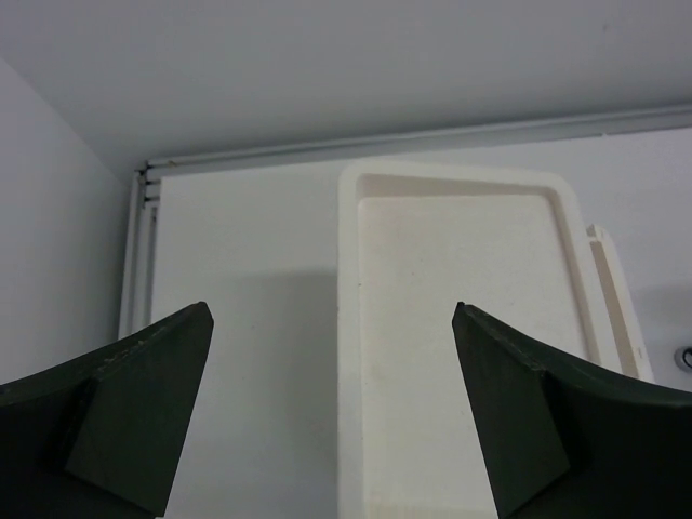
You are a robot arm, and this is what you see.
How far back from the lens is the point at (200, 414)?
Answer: The point at (200, 414) sits 0.522 m from the camera.
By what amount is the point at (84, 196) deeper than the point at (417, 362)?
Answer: The front-to-back separation from the point at (417, 362) back to the point at (84, 196) is 0.297 m.
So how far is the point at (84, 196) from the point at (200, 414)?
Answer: distance from the point at (84, 196) to the point at (200, 414) is roughly 0.352 m
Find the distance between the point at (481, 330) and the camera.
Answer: Measured from the camera, the point at (481, 330) is 0.118 m away.
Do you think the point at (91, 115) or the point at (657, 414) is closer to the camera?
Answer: Comparing how far the point at (91, 115) and the point at (657, 414) are from the camera, the nearer is the point at (657, 414).
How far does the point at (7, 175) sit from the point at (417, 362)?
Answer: The point at (417, 362) and the point at (7, 175) sit about 0.483 m from each other.
